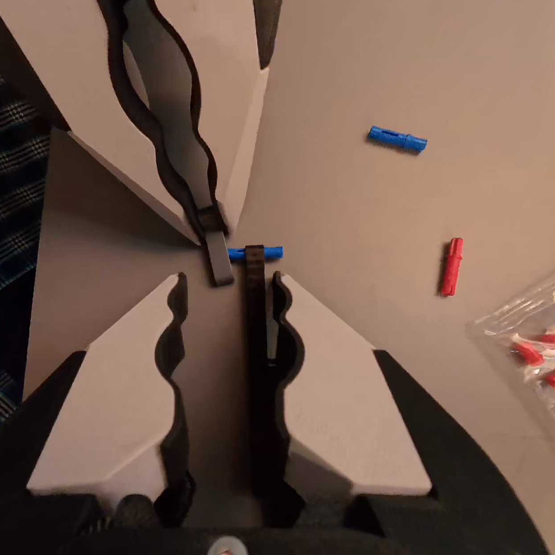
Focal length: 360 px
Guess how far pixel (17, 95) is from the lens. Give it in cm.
About 19.4 cm
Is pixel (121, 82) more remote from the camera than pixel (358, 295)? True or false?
False
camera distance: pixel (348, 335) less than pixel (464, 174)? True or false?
True
